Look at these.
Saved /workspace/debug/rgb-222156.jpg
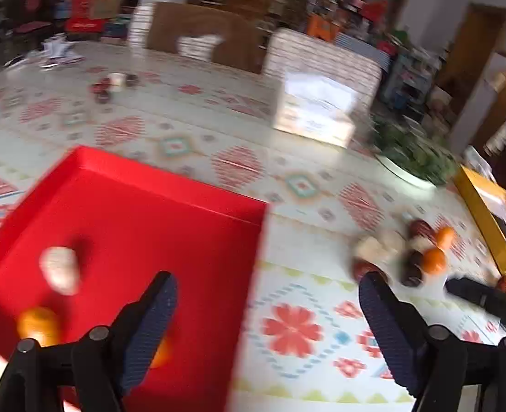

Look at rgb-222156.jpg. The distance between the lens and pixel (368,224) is 35.7 centimetres.
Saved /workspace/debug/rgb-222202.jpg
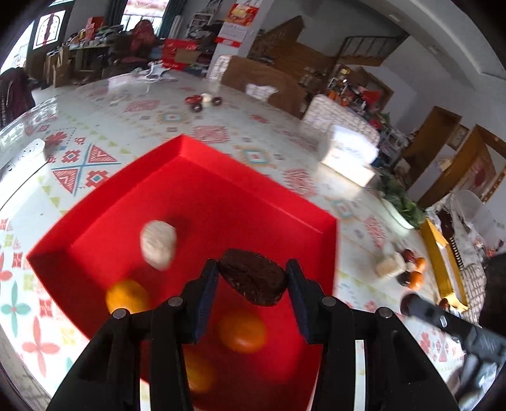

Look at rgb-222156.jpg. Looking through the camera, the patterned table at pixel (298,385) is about 19.1 centimetres away.
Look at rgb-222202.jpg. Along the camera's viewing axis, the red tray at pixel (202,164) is 24.8 centimetres out.
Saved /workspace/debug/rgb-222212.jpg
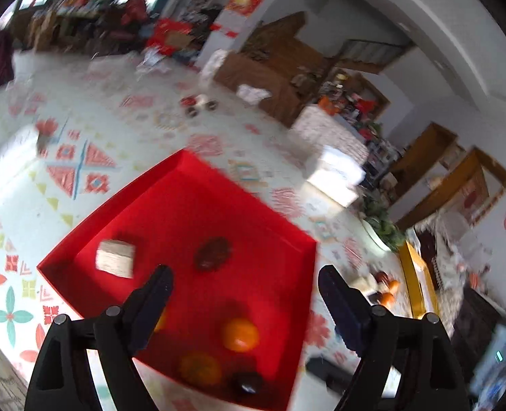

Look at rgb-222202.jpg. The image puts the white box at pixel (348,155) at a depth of 39.5 centimetres.
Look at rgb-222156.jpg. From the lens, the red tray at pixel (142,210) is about 27.7 centimetres away.
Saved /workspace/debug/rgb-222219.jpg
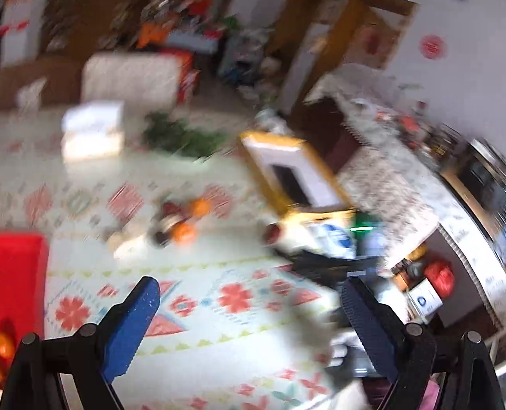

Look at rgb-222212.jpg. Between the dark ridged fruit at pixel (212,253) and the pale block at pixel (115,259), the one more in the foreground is the pale block.
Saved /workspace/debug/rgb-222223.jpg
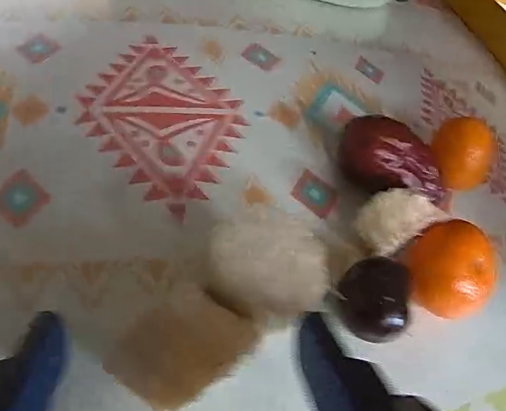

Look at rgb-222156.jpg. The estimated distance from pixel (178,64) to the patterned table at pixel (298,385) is 70.2 centimetres.
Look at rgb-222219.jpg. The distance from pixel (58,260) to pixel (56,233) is 5.3 centimetres.
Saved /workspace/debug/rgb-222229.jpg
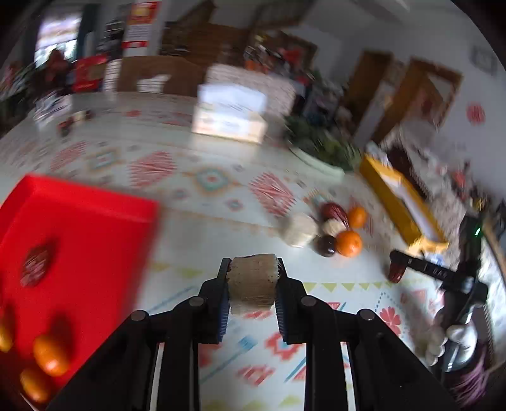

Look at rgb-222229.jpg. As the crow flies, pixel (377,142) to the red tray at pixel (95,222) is 301.9 centimetres.
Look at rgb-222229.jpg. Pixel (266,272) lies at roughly 10.3 centimetres from the camera.
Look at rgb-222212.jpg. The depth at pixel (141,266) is 16.9 centimetres.
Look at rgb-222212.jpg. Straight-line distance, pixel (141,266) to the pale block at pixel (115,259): 3.6 centimetres.
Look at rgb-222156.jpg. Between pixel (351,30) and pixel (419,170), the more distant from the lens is pixel (351,30).
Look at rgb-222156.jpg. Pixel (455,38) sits 255.8 centimetres from the camera.
